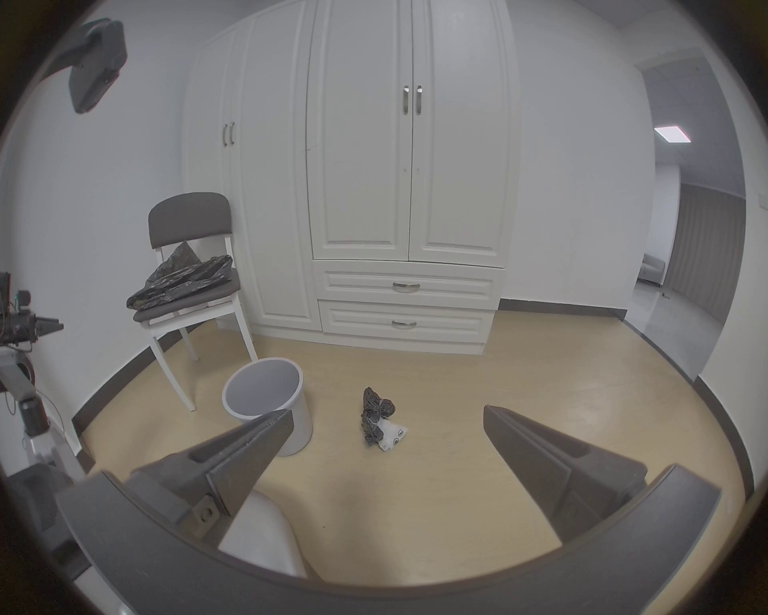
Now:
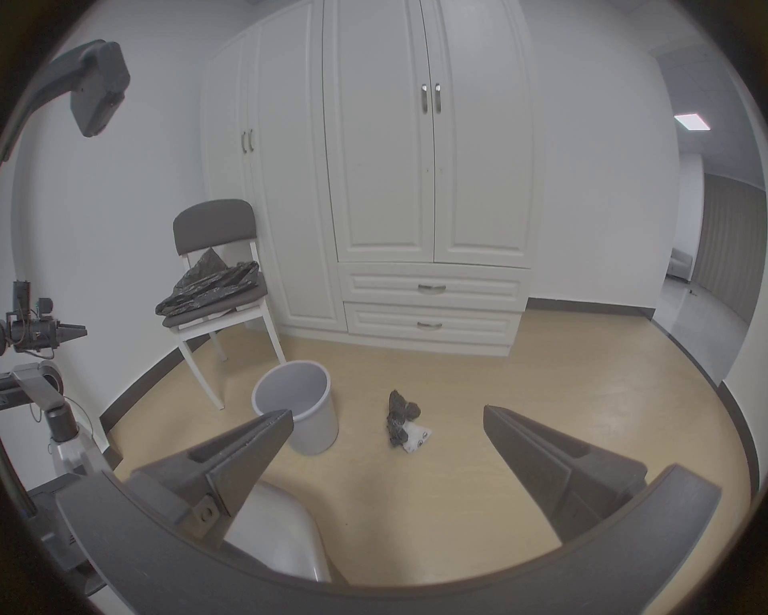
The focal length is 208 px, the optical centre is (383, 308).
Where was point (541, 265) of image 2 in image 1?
[515, 267]
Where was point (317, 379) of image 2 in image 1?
[290, 377]
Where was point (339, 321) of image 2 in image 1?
[313, 320]
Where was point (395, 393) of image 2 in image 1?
[369, 390]
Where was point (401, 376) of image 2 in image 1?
[375, 374]
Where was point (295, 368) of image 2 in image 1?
[266, 366]
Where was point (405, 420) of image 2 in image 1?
[379, 417]
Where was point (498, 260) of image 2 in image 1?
[472, 260]
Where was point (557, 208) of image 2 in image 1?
[530, 213]
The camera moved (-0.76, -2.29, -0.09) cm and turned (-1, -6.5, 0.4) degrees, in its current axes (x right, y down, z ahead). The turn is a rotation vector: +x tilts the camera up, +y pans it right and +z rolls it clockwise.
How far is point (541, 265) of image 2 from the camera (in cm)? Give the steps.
In image 1: (515, 267)
Lens distortion: too large to triangulate
Depth ≈ 117.2 cm
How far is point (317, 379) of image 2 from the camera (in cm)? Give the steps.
In image 1: (290, 377)
Lens distortion: too large to triangulate
Depth ≈ 62.6 cm
